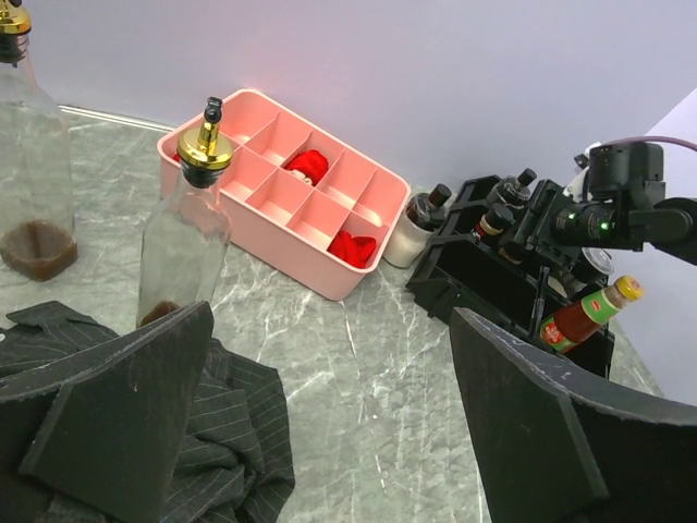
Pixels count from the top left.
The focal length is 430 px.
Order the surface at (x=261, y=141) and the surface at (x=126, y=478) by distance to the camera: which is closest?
the surface at (x=126, y=478)

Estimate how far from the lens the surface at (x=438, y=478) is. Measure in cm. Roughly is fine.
about 48 cm

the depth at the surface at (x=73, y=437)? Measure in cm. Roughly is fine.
about 7 cm

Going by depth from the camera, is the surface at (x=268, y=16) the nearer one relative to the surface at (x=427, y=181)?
yes

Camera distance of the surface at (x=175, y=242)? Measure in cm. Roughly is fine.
about 32 cm

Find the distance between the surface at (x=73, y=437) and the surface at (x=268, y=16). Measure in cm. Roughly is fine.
about 63 cm

